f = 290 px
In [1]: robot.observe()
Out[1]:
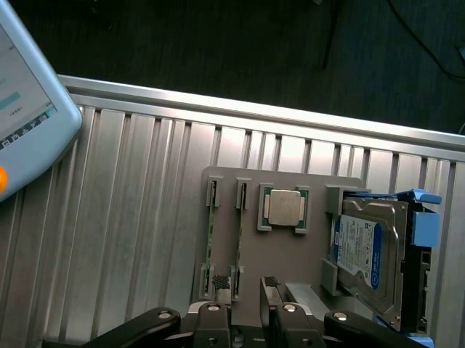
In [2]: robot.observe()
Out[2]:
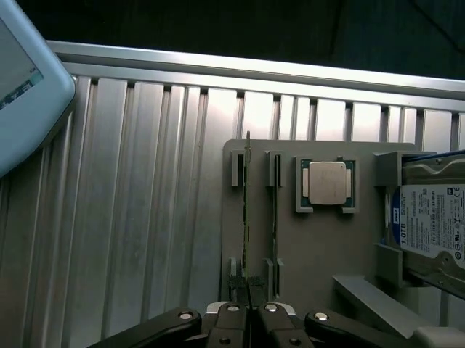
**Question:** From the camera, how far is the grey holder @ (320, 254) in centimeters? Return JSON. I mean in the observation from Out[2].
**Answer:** {"result_cm": 29.6}

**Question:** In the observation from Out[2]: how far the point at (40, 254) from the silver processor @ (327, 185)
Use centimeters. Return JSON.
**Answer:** {"result_cm": 30.6}

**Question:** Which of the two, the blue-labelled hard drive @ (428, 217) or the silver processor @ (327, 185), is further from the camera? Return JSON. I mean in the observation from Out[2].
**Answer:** {"result": "silver processor"}

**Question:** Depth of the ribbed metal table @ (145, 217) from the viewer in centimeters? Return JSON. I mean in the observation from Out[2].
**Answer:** {"result_cm": 30.1}

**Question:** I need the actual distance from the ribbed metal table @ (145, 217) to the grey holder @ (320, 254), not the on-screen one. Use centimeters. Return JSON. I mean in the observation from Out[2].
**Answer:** {"result_cm": 18.6}

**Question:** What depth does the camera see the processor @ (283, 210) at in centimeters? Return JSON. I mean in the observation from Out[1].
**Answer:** {"result_cm": 35.1}

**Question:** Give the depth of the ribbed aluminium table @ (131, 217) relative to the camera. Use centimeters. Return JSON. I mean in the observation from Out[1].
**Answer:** {"result_cm": 36.6}

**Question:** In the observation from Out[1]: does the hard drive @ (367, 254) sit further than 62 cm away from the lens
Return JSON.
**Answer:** {"result": false}

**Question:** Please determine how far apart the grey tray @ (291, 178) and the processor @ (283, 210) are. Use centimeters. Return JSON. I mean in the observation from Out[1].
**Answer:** {"result_cm": 4.4}

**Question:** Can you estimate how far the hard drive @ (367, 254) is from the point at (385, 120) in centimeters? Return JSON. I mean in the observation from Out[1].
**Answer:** {"result_cm": 115.8}

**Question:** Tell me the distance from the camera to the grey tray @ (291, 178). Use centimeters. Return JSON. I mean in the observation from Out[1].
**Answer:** {"result_cm": 36.7}

